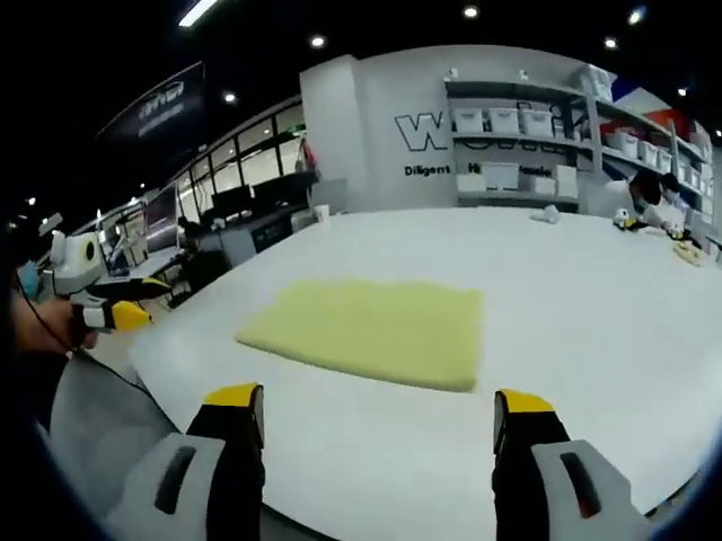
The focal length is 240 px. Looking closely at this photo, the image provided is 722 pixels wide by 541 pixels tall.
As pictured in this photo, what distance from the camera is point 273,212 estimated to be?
2.35m

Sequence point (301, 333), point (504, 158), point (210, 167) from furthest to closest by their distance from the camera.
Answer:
point (210, 167), point (504, 158), point (301, 333)

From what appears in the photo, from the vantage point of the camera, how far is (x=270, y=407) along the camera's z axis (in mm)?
229

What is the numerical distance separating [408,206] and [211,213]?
7.874ft

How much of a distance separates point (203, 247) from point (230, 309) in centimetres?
262.9

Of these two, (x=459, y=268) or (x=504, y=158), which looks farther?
(x=504, y=158)

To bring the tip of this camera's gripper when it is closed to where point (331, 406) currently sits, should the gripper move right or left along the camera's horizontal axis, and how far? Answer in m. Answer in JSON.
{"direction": "left", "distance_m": 0.057}

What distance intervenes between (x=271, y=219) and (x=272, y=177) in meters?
1.89

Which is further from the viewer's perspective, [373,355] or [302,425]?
[373,355]

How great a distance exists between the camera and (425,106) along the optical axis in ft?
6.99

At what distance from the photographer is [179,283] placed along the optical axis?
3.03 m

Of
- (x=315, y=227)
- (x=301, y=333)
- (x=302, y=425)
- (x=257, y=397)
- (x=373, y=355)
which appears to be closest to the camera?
(x=257, y=397)

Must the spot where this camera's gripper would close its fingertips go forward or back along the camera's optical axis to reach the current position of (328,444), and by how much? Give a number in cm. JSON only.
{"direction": "forward", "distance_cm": 5.8}

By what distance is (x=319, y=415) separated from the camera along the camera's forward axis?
0.22 m

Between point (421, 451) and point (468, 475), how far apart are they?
4.9 centimetres

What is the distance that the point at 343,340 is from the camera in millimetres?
325

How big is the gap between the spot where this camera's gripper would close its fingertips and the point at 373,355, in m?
0.17

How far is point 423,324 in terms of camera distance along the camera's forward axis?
33.2 centimetres

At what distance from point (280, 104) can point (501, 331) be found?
425.8 centimetres

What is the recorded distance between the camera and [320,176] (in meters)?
2.63

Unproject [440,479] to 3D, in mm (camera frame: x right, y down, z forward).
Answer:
(54, 160, 140)

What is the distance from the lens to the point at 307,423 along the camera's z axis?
0.689 feet

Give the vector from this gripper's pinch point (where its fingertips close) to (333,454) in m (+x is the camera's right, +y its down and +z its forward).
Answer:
(-0.049, 0.102, 0.047)

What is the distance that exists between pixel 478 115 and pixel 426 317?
2.16 meters

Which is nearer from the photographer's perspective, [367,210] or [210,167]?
[367,210]

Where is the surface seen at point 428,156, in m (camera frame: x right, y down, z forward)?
(0.615, -1.444, 2.409)

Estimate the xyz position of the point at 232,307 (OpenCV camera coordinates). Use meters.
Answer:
(-0.317, 0.055, 0.469)
